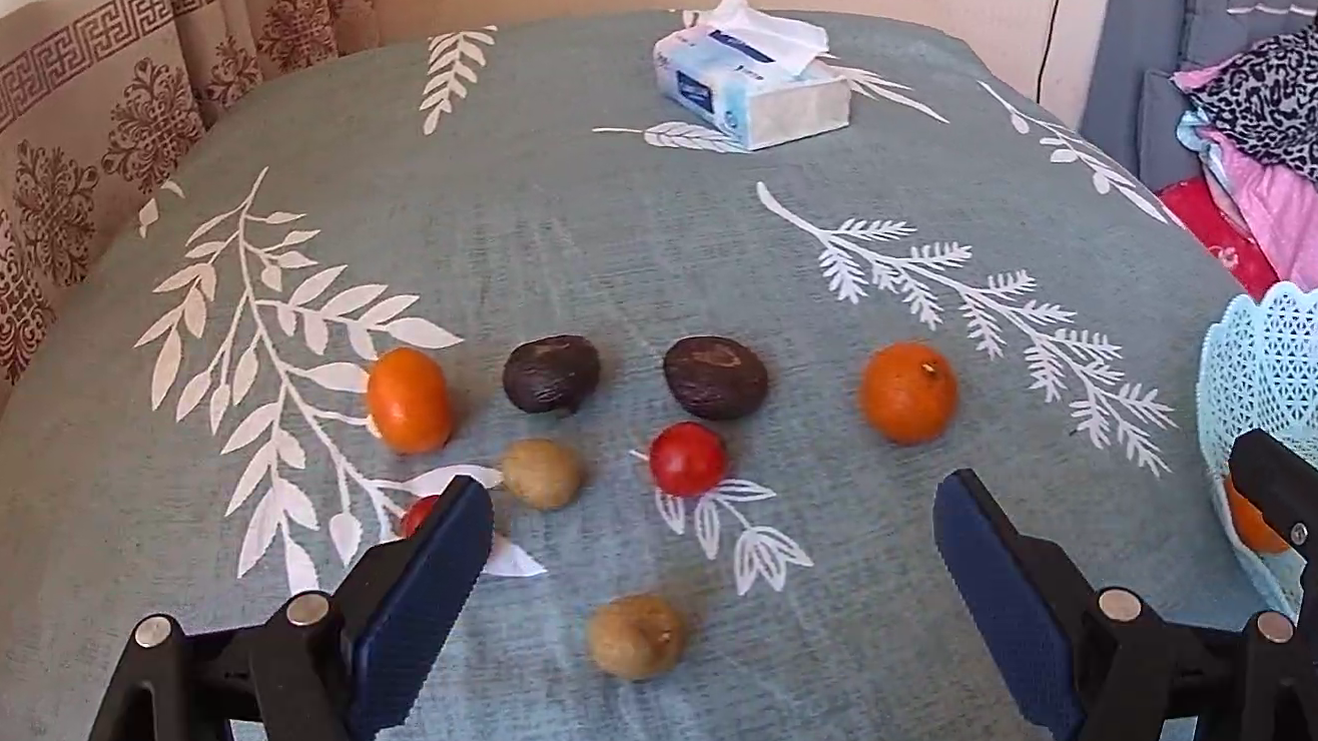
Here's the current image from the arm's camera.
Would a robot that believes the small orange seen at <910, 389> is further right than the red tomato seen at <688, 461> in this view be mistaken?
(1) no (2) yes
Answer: (1)
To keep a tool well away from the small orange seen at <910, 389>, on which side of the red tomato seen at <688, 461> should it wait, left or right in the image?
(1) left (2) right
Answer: (1)
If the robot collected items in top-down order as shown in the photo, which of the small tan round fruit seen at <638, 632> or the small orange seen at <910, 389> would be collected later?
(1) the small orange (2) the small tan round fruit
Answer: (2)
